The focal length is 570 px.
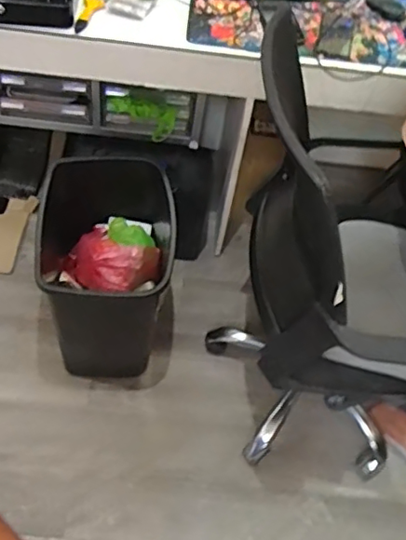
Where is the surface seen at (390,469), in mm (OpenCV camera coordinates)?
(479, 505, 1520)

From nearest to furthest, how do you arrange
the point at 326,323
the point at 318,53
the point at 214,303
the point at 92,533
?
the point at 326,323 < the point at 318,53 < the point at 92,533 < the point at 214,303

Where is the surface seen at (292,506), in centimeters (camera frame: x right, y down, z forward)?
(22.1, 58.0, 147.0)

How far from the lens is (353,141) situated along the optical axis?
1.285 m

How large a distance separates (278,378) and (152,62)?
724mm

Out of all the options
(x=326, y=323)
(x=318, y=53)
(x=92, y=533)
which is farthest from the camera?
(x=92, y=533)

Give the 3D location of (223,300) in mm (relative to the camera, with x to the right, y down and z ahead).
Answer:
(59, 86, 1755)

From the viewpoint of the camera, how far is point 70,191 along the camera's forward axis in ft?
4.617

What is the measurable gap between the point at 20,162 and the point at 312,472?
1.220m

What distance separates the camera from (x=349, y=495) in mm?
1501

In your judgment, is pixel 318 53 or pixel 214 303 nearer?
pixel 318 53

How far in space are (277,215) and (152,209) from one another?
0.403 m

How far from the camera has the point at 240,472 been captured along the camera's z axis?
4.912ft

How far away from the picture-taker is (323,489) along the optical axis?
1504 millimetres

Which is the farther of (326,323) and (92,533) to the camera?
(92,533)

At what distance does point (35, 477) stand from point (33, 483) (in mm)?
15

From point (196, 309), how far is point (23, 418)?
574mm

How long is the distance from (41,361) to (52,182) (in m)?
0.493

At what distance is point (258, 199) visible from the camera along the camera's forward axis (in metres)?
1.302

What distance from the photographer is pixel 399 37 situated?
1.297 meters

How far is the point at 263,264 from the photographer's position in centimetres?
123.0

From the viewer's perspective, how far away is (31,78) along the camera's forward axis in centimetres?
139.6
